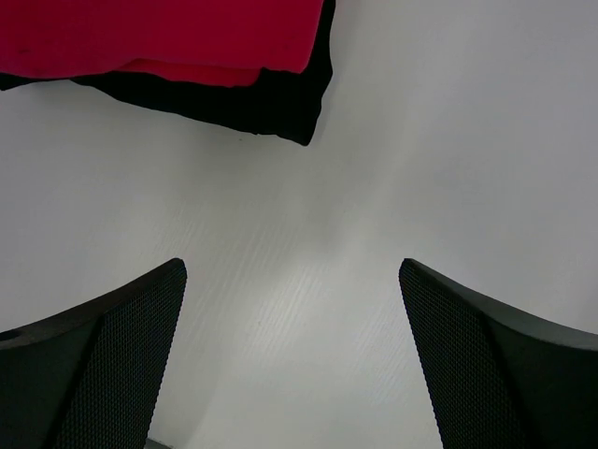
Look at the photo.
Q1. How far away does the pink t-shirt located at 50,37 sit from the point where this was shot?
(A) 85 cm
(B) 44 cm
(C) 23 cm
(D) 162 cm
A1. C

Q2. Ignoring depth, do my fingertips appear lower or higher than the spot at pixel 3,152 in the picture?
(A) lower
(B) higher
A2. A

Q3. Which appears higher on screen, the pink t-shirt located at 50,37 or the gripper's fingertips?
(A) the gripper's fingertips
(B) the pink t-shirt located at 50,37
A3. B

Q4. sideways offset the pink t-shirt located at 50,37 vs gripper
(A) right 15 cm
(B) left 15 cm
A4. B

